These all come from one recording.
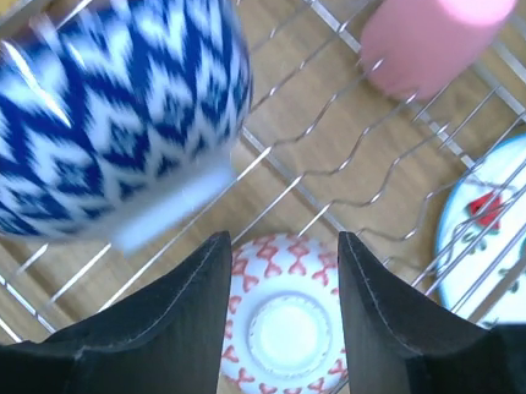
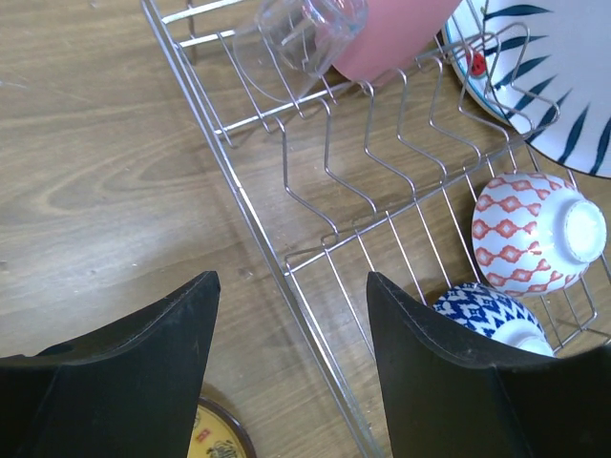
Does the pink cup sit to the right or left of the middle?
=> right
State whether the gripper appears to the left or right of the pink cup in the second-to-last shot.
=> left
